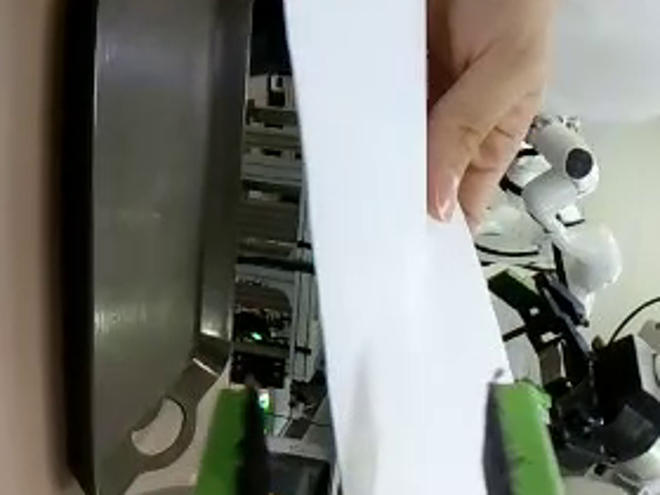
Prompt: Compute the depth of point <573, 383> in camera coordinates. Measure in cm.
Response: about 60.5 centimetres

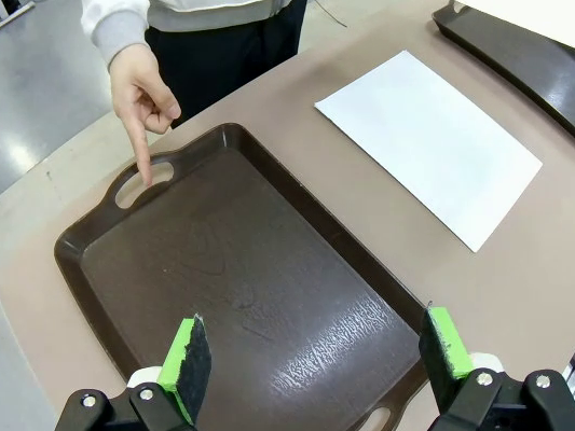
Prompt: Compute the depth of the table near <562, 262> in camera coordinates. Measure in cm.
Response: about 43.9 centimetres

